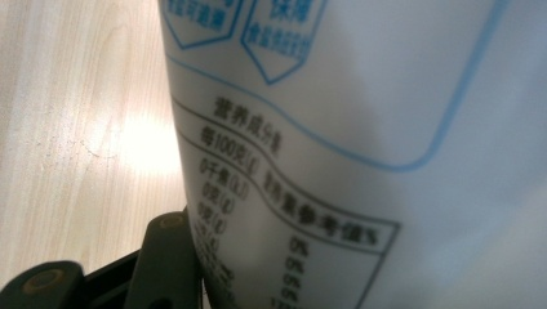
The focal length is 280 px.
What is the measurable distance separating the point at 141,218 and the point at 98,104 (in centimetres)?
11.6

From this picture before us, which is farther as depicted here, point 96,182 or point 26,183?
point 96,182

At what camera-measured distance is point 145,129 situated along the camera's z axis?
23.9 centimetres

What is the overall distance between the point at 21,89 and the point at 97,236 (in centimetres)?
10.8

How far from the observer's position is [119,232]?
216 millimetres

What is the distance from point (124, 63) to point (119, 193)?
0.313ft

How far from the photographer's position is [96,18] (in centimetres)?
16.5

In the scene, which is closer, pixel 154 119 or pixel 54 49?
pixel 54 49

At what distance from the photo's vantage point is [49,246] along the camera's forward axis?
0.488 ft

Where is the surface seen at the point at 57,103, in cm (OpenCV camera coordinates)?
(-11.1, -2.6, 14.3)

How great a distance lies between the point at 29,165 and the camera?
0.131 m

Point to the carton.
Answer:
(361,143)

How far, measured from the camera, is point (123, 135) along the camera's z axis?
8.11 inches

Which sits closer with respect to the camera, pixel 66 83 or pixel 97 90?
pixel 66 83

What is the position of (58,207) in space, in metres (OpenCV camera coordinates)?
(-0.117, 0.029, 0.152)

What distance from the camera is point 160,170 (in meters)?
0.280

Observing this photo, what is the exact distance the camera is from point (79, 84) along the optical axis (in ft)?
0.515

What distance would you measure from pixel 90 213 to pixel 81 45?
0.103m
